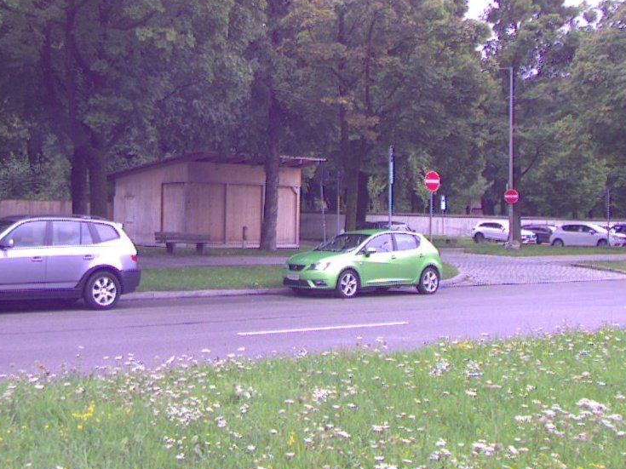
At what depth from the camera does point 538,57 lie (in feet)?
145

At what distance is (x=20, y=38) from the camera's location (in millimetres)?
16263

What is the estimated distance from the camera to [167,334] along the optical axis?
10046 millimetres

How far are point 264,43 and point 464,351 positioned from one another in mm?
20201

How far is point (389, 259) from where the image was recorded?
63.0ft

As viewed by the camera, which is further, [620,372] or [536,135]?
[536,135]

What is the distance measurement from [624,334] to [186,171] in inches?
1024

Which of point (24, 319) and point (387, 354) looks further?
point (24, 319)

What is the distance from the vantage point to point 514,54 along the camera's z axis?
42.9m

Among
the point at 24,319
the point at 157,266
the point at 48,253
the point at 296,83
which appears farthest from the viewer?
the point at 296,83

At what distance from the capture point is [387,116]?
920 inches

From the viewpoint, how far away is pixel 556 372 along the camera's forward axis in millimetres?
7447

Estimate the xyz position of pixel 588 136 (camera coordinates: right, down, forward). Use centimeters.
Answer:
(1020, -360, 3414)

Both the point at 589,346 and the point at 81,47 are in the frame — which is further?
the point at 81,47

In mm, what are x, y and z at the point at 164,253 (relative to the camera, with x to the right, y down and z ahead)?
(-4597, 559, 25583)

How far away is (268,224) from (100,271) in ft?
55.0

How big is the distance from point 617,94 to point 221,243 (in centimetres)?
1486

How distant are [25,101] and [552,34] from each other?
3013cm

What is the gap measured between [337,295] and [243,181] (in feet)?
65.0

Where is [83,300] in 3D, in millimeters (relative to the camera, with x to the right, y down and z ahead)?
(-4120, 1145, 14603)

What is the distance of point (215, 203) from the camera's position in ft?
115

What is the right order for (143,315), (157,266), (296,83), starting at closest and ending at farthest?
(143,315), (157,266), (296,83)

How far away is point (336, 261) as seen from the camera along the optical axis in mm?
18360
